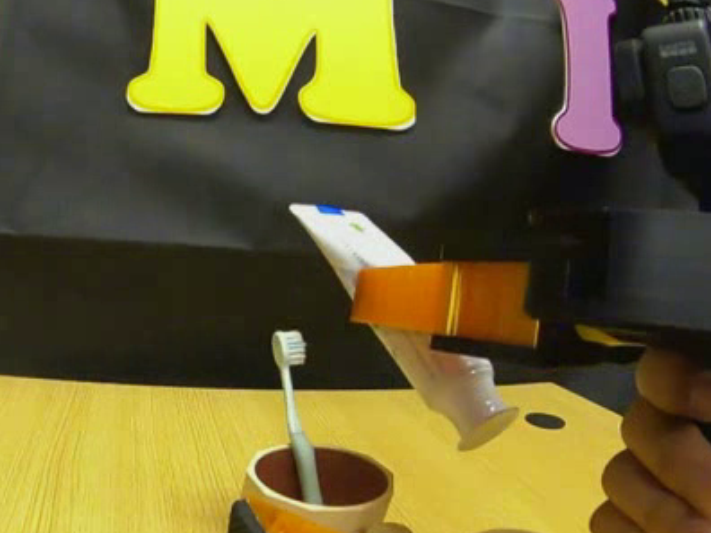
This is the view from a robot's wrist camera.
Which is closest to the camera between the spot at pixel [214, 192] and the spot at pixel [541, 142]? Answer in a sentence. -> Between the spot at pixel [214, 192] and the spot at pixel [541, 142], the one closer to the camera is the spot at pixel [214, 192].
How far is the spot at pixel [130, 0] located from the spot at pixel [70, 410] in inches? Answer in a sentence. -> The direct distance between the spot at pixel [130, 0] and the spot at pixel [70, 410] works out to 20.6 inches.
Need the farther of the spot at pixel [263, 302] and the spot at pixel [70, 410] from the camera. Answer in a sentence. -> Of the spot at pixel [263, 302] and the spot at pixel [70, 410], the camera is farther from the spot at pixel [263, 302].
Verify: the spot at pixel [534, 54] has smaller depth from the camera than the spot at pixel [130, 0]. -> no
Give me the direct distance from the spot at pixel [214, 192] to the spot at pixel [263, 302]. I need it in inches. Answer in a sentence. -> In the real scene, the spot at pixel [214, 192] and the spot at pixel [263, 302] are separated by 5.9 inches, point to point.
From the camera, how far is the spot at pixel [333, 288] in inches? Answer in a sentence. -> The depth of the spot at pixel [333, 288] is 26.4 inches.
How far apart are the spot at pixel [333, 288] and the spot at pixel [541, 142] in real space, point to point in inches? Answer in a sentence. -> Measured in 3D, the distance from the spot at pixel [333, 288] to the spot at pixel [541, 142] is 14.9 inches.
